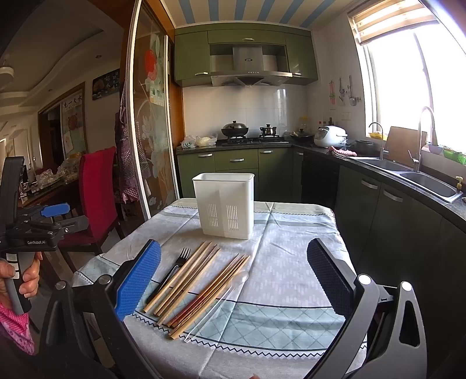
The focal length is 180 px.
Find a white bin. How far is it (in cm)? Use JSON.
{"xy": [224, 195], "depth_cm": 41.3}
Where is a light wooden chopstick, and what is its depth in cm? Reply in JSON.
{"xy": [191, 258], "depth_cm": 38.3}
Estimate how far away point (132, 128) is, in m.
0.895
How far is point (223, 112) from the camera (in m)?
2.207
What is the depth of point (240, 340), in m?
0.196
